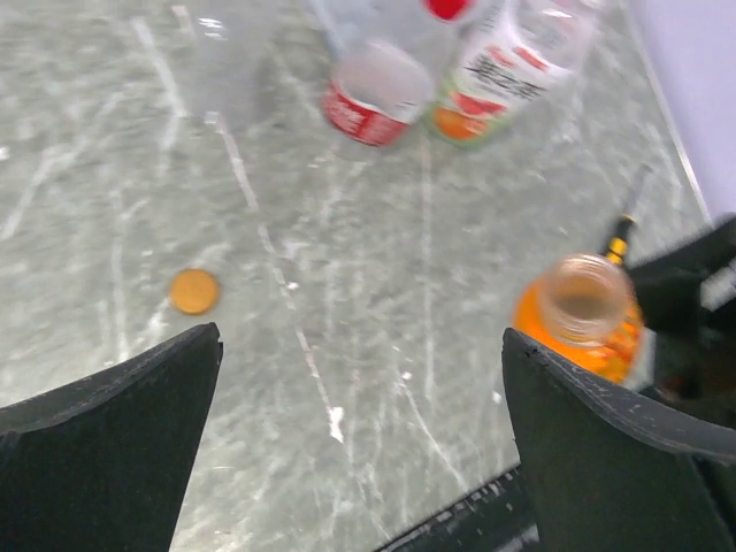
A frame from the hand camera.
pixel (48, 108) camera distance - 42.1 centimetres
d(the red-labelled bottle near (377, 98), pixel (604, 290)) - 25.7 centimetres
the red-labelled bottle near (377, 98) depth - 40.6 centimetres
